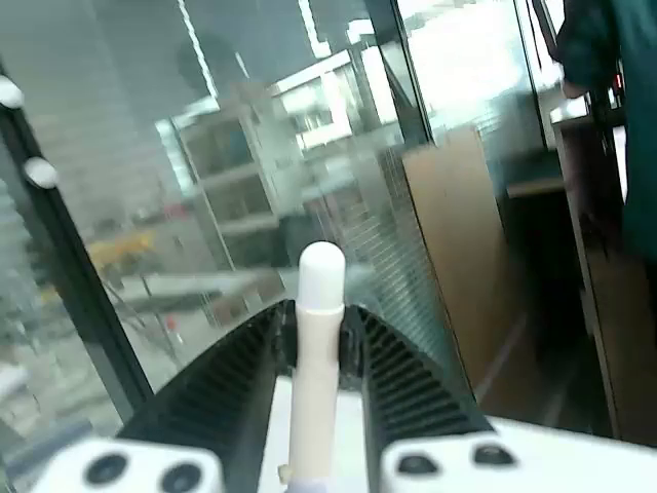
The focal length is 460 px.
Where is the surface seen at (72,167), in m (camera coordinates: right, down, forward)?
(-0.384, -0.114, 0.674)

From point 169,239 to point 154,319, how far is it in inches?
5.29

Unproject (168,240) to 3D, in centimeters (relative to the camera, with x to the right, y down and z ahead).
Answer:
(-28.3, -1.0, 77.8)

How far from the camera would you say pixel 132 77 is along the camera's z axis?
0.75 m

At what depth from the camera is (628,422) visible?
1283 mm

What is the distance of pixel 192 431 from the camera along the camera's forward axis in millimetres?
86

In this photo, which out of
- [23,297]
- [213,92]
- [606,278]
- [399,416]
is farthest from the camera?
[606,278]

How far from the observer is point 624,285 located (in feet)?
3.90

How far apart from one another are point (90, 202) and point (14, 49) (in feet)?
0.74

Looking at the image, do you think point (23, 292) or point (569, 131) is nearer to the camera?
point (23, 292)

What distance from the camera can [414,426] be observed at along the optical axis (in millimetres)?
88

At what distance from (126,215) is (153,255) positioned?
3.02 inches

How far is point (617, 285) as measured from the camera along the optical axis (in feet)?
3.90

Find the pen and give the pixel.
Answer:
(316, 340)

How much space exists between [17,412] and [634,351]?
1.36 meters

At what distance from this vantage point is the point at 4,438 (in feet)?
2.01

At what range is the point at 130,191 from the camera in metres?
0.73
